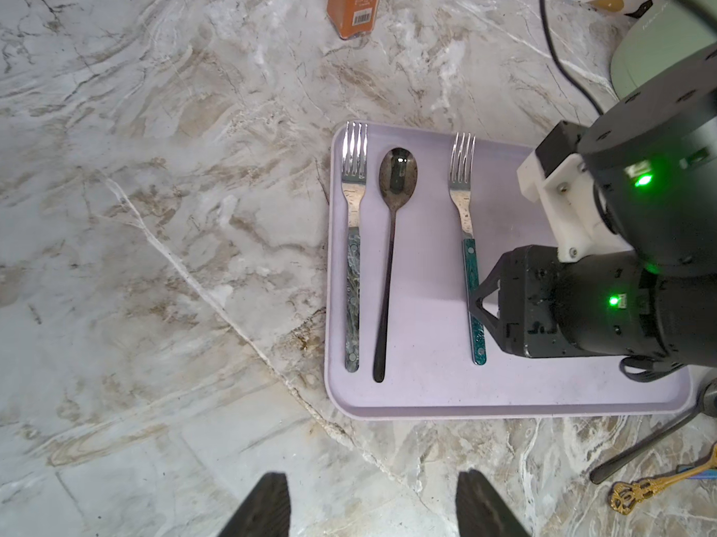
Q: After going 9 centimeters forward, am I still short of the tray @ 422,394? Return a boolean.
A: True
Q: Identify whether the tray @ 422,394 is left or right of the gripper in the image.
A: right
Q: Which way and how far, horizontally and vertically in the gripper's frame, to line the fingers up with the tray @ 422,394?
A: 3.8 centimeters to the right; 12.6 centimeters down
